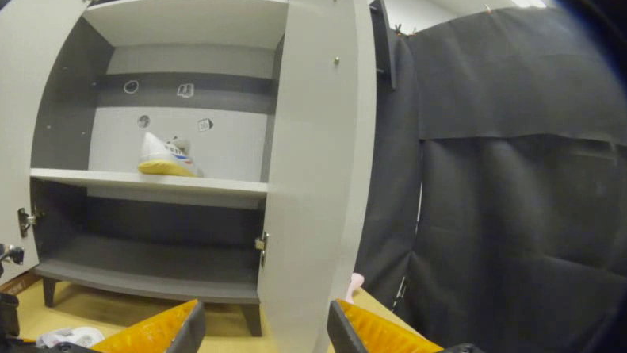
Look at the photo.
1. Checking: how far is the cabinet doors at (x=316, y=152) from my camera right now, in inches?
~8.9 inches
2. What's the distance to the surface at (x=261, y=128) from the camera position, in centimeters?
~65.5 centimeters
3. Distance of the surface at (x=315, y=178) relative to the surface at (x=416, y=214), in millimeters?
~1039 millimeters
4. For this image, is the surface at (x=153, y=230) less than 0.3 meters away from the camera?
Nope
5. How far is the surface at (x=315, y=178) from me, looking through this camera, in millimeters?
~219 millimeters
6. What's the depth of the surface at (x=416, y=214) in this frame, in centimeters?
~111.7 centimeters
